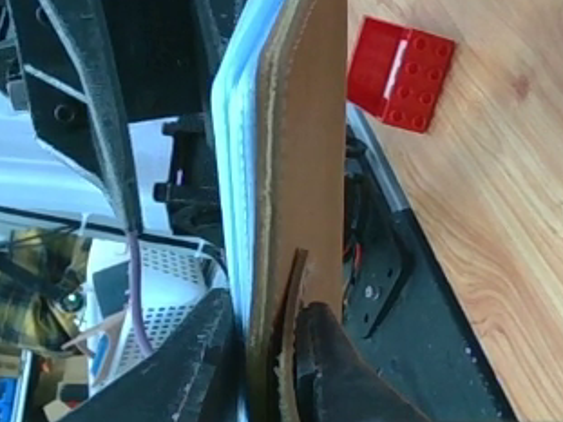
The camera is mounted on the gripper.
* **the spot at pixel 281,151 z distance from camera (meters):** 0.116
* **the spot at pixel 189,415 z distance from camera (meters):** 0.088
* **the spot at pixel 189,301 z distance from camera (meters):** 0.996
